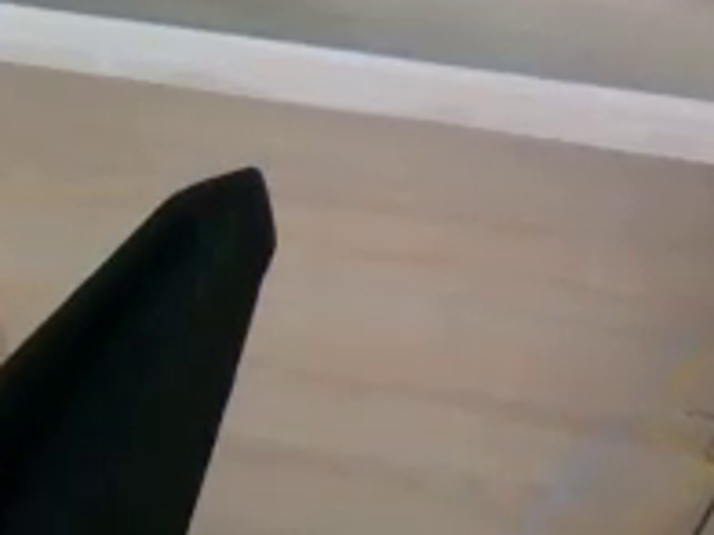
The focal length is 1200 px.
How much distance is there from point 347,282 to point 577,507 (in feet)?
0.96

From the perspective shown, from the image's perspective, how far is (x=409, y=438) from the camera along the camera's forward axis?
1.06 meters

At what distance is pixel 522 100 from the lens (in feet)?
1.02

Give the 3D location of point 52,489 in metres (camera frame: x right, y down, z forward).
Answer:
(-0.020, 0.016, 0.091)

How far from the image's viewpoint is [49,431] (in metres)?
0.10

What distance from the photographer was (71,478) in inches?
3.59

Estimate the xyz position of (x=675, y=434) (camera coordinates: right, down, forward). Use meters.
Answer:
(0.257, 0.140, 0.946)

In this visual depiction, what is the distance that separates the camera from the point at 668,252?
84.1cm

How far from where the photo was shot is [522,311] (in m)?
0.93

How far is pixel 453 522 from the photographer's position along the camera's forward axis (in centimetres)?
111.0

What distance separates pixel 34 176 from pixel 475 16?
74.5cm

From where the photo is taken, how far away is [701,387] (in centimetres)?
90.6

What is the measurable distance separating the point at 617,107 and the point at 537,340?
0.65 metres

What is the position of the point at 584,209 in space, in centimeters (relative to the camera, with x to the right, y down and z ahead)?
(16.2, -4.0, 84.6)

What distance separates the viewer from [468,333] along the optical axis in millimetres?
959

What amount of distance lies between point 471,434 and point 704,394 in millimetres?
214

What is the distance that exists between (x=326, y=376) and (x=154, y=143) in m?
0.24

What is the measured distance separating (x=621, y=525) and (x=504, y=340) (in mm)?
224
